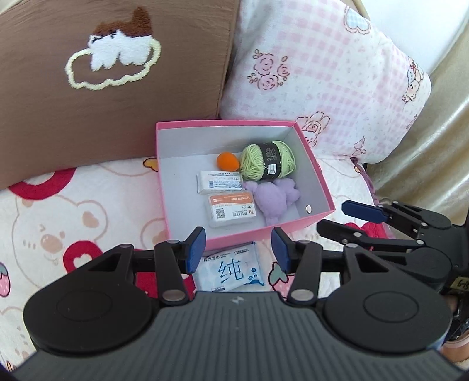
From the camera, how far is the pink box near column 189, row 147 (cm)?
44.1 cm
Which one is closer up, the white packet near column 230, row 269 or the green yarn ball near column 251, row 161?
the white packet
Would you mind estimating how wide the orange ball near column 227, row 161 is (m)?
0.046 m
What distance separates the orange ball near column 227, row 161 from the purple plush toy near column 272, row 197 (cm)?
11.7 cm
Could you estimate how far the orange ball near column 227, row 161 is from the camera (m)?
0.448 m
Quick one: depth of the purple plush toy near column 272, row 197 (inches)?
17.2 in
